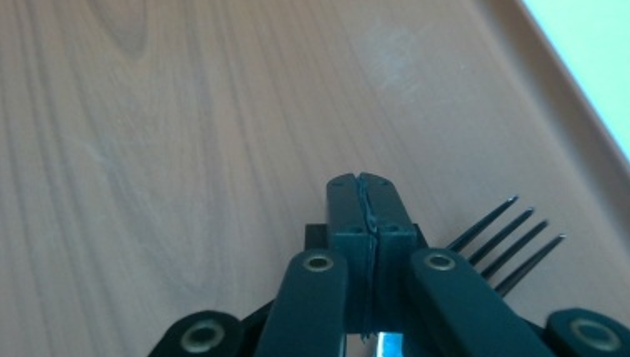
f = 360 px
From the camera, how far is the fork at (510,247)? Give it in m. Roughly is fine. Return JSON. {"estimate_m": 0.12}
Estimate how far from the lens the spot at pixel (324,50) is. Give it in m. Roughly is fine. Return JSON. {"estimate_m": 0.15}
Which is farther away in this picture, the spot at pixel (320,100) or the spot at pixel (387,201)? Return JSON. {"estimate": "spot at pixel (320,100)"}
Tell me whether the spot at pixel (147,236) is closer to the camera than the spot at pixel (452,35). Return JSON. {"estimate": true}
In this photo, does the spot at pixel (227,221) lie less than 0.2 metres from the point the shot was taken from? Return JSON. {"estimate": true}
